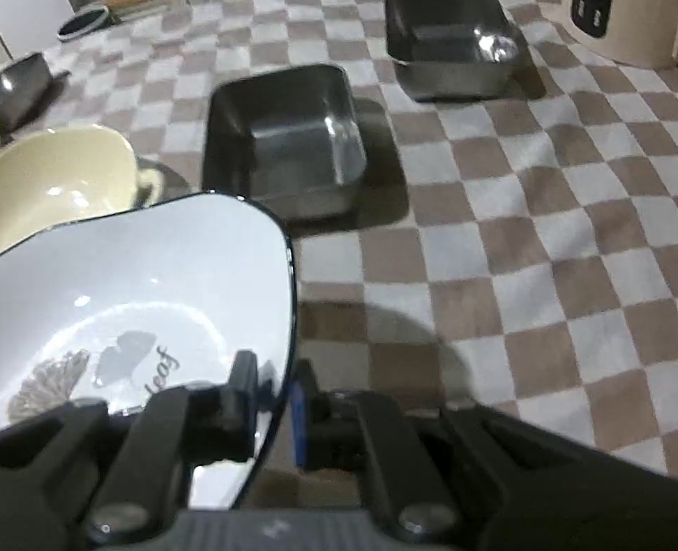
Give the depth of the spot at (130, 526) relative to the camera. A rough figure will do. 2 inches from the camera.
What distance is the spot at (45, 109) from the camera at? A rough figure will do. That's 19 inches.
Looking at this photo, what's the depth of the spot at (197, 234)? A rough figure will do. 7 inches, roughly.
